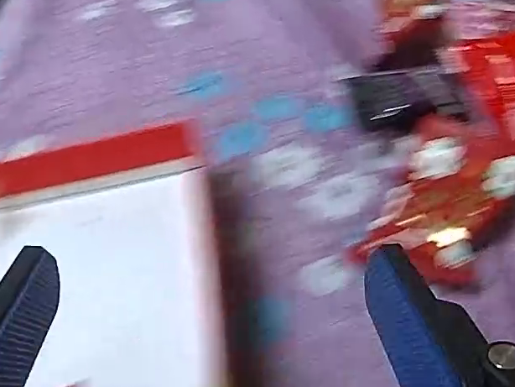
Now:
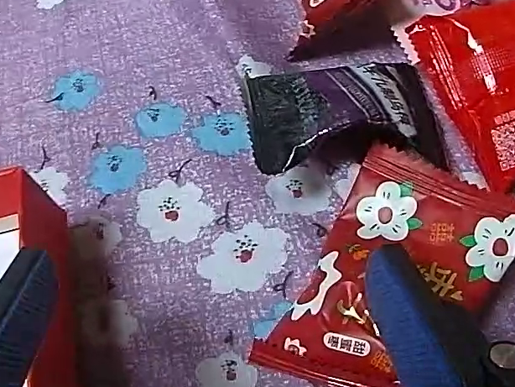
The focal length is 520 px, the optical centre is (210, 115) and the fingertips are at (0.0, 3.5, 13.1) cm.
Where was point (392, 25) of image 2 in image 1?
[443, 47]
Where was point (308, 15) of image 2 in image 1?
[386, 39]
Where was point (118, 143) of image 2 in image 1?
[242, 122]
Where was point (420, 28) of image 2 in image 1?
[462, 48]
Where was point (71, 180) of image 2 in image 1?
[205, 146]
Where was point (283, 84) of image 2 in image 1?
[370, 82]
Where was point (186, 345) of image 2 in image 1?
[296, 254]
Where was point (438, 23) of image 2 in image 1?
[474, 46]
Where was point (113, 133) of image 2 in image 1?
[238, 115]
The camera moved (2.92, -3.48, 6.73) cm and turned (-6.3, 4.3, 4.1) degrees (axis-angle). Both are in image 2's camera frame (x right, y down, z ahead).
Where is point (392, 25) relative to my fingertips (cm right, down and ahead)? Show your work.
Same point in image 1: (443, 47)
Lens distortion: too large to triangulate
Depth ≈ 17.0 cm
Right of the camera ≈ 6.3 cm
Down from the camera ≈ -3.1 cm
From the fingertips = (right, down, depth) − fingertips = (6.3, -3.1, 17.0) − (0.0, 3.5, 13.1) = (6.3, -6.6, 3.9) cm
Would closing now pinch that exact spot? no
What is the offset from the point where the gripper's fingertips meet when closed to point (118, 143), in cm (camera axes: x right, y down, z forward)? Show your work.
Same point in image 1: (242, 122)
Lens distortion: small
With the camera's turn undone = (242, 122) rotated by (6.3, -4.3, -4.1) degrees = (201, 64)
Parallax in x = 201 − 118 = 83 px
Pixels from centre = 201 − 210 = -9 px
Depth = (focal length × move right − pixels from centre × move ahead) ÷ parallax = (520 × 2.92 − (-9) × 6.73) ÷ 83 = (1518.4 − (-60.57)) ÷ 83 = 1578.97 ÷ 83 = 19.0 cm
Right of the camera = (x − centre x) × depth ÷ focal length = (118 − 210) × 19.0 ÷ 520 = -3.4 cm
Down from the camera = (y − centre y) × depth ÷ focal length = (143 − 115) × 19.0 ÷ 520 = 1.0 cm
From the fingertips = (right, down, depth) − fingertips = (-3.4, 1.0, 19.0) − (0.0, 3.5, 13.1) = (-3.4, -2.5, 5.9) cm
Would closing now pinch that exact spot? no
